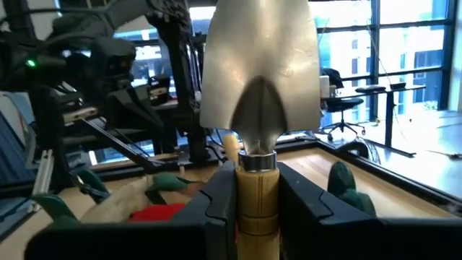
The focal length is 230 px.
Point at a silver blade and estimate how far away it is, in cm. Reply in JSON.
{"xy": [260, 83], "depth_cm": 8.6}
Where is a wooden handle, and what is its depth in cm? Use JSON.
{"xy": [257, 183], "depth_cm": 8.5}
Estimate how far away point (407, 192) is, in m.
0.427
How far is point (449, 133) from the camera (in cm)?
314.3
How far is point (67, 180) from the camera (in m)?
0.601
